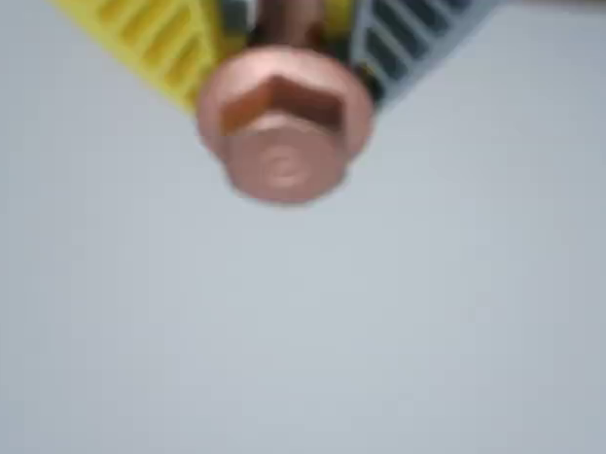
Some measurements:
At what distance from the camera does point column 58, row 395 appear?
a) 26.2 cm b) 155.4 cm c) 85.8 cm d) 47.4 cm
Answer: d
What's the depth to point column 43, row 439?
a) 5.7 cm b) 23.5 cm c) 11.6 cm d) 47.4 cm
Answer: d
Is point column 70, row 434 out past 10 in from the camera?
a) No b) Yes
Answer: b
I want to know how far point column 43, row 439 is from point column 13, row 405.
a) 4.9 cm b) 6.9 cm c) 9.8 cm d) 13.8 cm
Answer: a
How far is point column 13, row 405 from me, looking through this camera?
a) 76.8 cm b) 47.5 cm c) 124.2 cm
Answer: b
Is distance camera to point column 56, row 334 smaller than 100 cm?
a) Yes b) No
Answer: a
